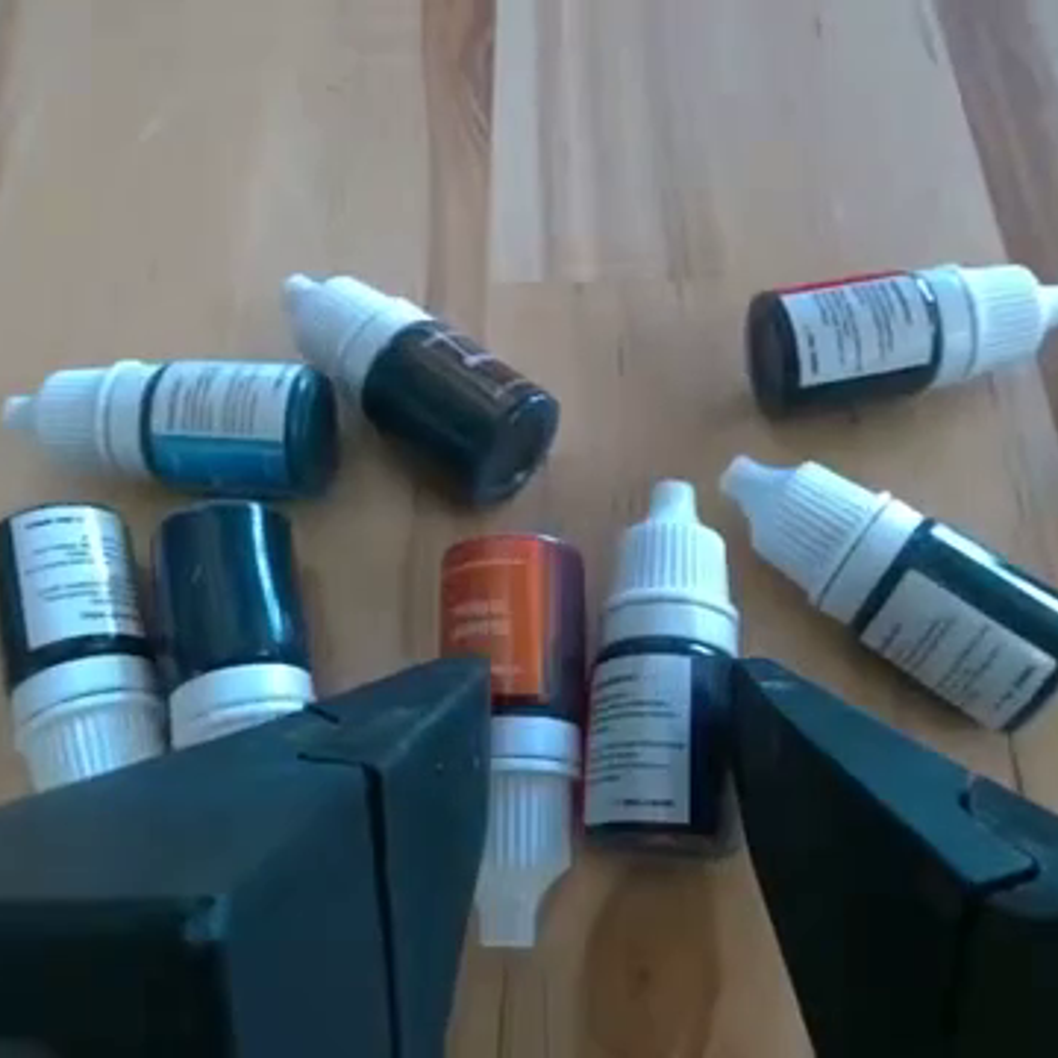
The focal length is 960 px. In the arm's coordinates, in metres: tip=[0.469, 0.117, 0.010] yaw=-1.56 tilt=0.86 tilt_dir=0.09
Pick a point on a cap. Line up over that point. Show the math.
Cap: pixel (668, 601)
Spot straight below the gripper: (623, 711)
Offset right in the picture ≈ 0.006 m
Offset up in the picture ≈ 0.014 m
Picture right, in the arm's axes = (cos(yaw), sin(yaw)) = (cos(-1.56), sin(-1.56)) = (0.011, -1.000)
Picture up, in the arm's axes = (-sin(yaw), cos(yaw)) = (1.000, 0.011)
Move = offset right × picture right + offset up × picture up = 0.006 × (0.011, -1.000) + 0.014 × (1.000, 0.011) = (0.014, -0.006) m
New position = tip + move = (0.469, 0.117) + (0.014, -0.006) = (0.483, 0.111) m
Length of the move = √(0.014² + (-0.006)²) = 0.015 m
Lined up already (within 0.02 m)? 0.015 < 0.02, so yes
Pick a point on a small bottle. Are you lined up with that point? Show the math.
Small bottle: pixel (947, 612)
Spot straight below the gripper: (623, 711)
Offset right in the picture ≈ 0.040 m
Offset up in the picture ≈ 0.013 m
Picture right, in the arm's axes = (cos(yaw), sin(yaw)) = (cos(-1.56), sin(-1.56)) = (0.011, -1.000)
Picture up, in the arm's axes = (-sin(yaw), cos(yaw)) = (1.000, 0.011)
Move = offset right × picture right + offset up × picture up = 0.040 × (0.011, -1.000) + 0.013 × (1.000, 0.011) = (0.013, -0.040) m
New position = tip + move = (0.469, 0.117) + (0.013, -0.040) = (0.482, 0.077) m
Length of the move = √(0.013² + (-0.040)²) = 0.042 m
Lined up (within 0.02 m)? 0.042 ≥ 0.02, so no
